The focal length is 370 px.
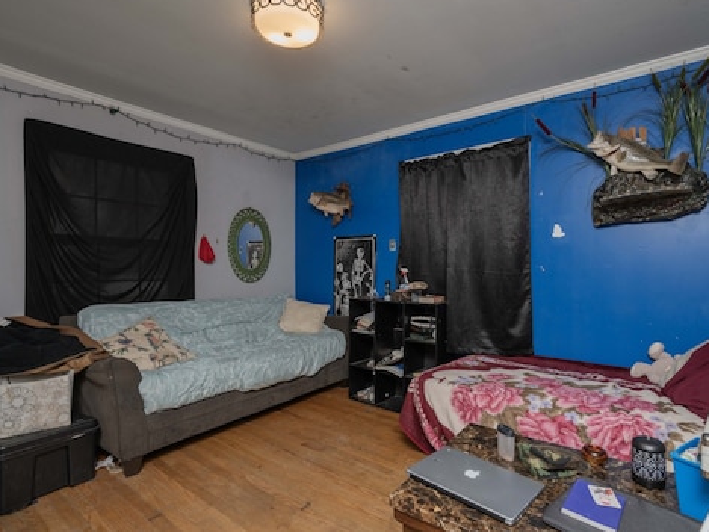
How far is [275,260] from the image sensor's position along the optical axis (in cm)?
454

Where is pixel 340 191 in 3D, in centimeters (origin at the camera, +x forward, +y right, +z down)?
(414, -13, -81)

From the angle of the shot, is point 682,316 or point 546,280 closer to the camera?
point 682,316

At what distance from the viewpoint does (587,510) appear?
0.93 meters

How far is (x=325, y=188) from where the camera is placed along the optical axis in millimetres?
4403

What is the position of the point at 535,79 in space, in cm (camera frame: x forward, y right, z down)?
(266, 133, -136)

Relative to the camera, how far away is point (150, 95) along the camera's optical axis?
3.17 metres

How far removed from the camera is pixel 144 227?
344 cm

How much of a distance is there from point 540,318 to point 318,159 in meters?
3.00

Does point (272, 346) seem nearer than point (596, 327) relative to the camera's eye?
No

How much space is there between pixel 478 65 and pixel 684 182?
58.9 inches

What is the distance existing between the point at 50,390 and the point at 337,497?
66.0 inches

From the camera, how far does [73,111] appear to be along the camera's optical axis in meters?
3.13

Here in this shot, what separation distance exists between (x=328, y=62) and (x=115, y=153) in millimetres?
1983

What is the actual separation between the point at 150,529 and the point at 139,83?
2897 mm

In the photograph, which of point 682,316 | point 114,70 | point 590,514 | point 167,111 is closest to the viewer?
point 590,514

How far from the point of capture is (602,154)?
2.34m

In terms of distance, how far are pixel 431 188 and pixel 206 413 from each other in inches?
102

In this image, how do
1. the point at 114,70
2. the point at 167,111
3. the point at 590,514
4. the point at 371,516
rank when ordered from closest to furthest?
the point at 590,514 → the point at 371,516 → the point at 114,70 → the point at 167,111

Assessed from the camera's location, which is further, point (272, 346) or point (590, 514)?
point (272, 346)

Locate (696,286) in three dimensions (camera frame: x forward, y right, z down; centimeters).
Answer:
(222, 219, 13)

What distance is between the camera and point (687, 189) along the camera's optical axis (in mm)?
2139

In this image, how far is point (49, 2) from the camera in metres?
2.10
